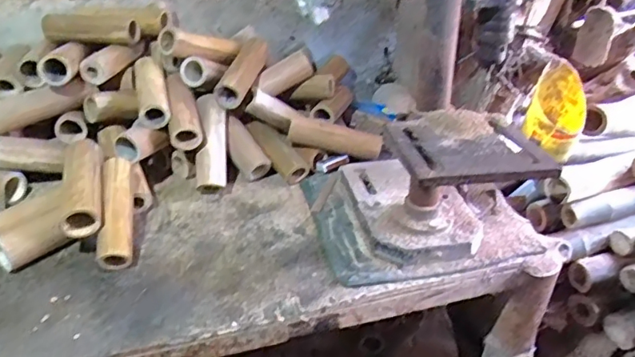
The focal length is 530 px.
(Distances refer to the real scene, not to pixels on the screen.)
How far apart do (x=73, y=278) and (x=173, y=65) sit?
46.7 centimetres

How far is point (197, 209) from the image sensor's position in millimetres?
932

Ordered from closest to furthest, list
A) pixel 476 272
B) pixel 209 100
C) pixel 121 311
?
pixel 121 311, pixel 476 272, pixel 209 100

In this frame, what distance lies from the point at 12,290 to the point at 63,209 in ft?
0.444

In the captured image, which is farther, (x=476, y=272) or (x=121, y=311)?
(x=476, y=272)

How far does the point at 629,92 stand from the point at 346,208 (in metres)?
1.066

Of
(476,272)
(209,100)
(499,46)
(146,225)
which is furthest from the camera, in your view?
(209,100)

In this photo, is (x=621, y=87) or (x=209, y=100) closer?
(x=209, y=100)

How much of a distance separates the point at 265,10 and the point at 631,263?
0.898m

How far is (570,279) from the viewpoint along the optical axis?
95.1cm

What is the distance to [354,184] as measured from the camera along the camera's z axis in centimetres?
95.0

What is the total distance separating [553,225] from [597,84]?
0.728 metres

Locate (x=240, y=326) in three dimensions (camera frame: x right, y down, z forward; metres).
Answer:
(-0.102, 0.196, 0.700)

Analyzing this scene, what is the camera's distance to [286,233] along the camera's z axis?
2.894 feet

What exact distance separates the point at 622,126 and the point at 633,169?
0.718 meters

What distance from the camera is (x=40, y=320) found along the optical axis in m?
0.706

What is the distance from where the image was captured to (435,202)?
81.9 centimetres

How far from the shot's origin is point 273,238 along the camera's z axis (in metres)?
0.867

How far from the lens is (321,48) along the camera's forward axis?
4.241 feet

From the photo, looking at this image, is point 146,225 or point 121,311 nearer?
point 121,311

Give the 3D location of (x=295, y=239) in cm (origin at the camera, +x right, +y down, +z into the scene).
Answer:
(-3.6, 10.0, 86.9)

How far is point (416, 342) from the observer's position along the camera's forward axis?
41.60 inches

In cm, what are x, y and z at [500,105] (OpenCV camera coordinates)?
(37.0, -14.8, 107.2)
